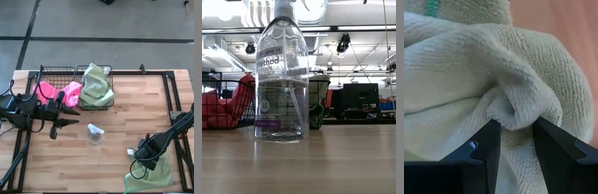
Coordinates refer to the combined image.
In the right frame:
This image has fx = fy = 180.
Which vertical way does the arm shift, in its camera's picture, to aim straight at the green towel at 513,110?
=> up
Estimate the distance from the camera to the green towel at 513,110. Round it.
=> 0.10 m
